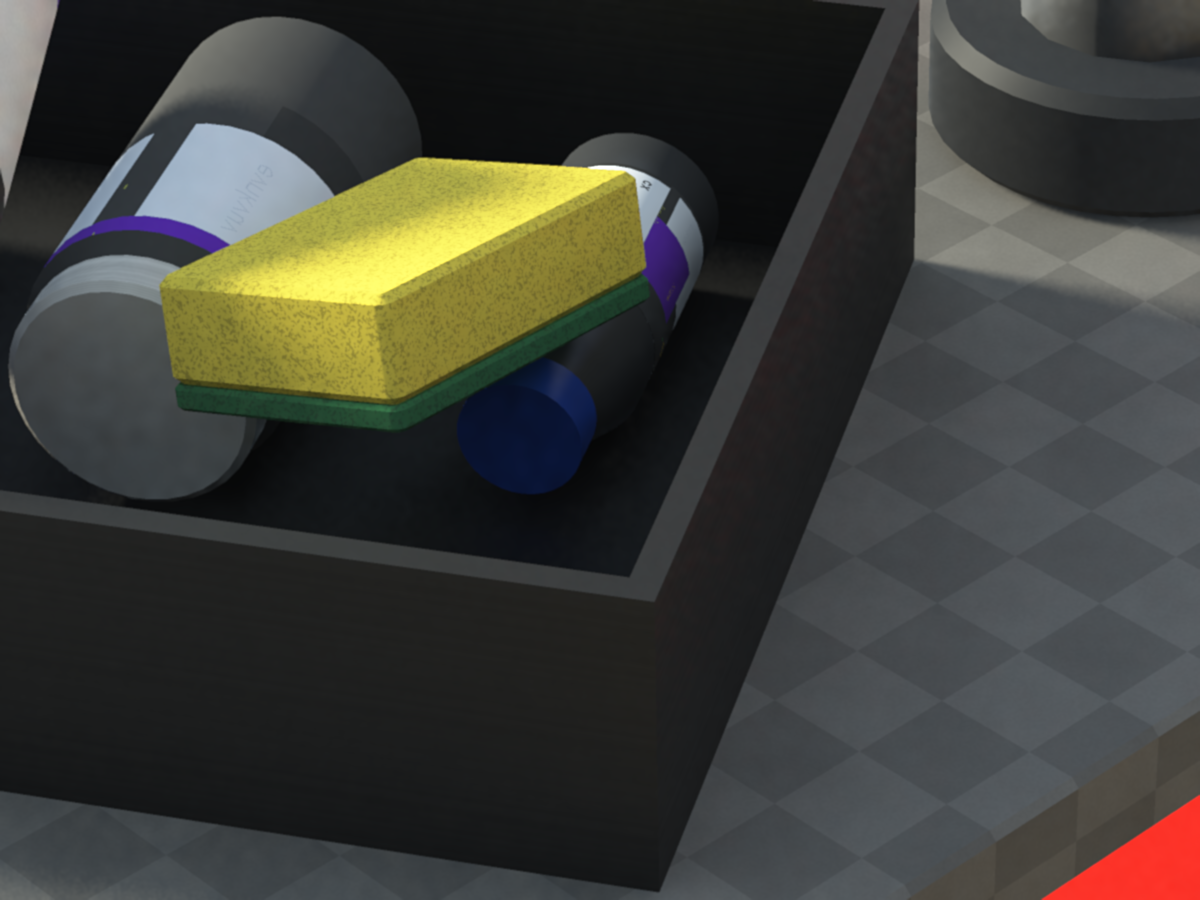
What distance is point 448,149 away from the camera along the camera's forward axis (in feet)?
3.939

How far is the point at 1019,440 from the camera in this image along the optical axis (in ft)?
3.677

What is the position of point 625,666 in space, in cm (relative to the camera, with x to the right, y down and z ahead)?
(0.5, 4.4, 95.2)

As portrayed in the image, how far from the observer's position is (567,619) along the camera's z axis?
949mm

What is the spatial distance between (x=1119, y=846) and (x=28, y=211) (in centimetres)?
35.1

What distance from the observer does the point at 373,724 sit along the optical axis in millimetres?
978

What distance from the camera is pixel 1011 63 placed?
3.943 ft

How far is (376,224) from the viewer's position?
3.447 feet

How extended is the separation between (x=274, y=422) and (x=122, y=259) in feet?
0.182

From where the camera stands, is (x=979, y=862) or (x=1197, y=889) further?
(x=1197, y=889)

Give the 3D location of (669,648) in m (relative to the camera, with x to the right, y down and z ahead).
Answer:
(0.014, 0.041, 0.961)

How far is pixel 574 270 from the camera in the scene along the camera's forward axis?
1052mm

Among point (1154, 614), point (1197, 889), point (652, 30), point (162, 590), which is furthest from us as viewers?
point (1197, 889)

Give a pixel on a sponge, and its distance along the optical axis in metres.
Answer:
(405, 293), 1.001 metres

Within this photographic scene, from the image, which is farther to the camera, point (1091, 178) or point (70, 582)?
point (1091, 178)

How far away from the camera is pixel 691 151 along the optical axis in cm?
118.2

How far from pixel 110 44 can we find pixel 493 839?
309mm

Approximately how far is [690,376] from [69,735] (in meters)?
0.210
